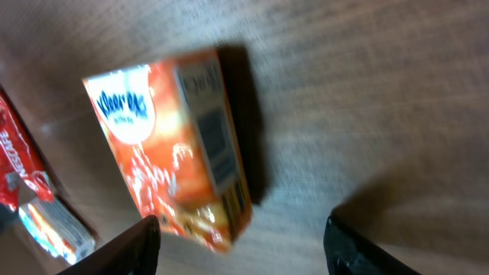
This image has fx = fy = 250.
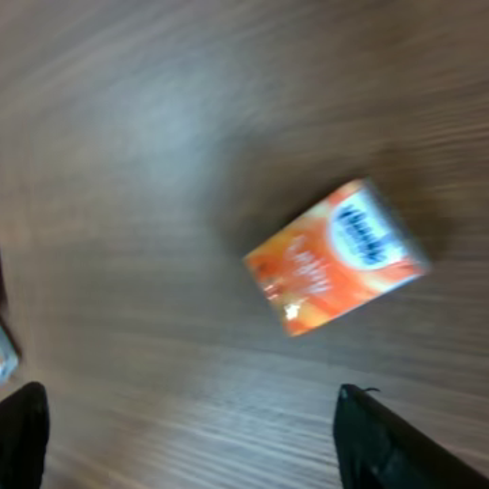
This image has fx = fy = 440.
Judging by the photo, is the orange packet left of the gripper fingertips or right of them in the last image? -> right
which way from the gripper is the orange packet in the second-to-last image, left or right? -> left
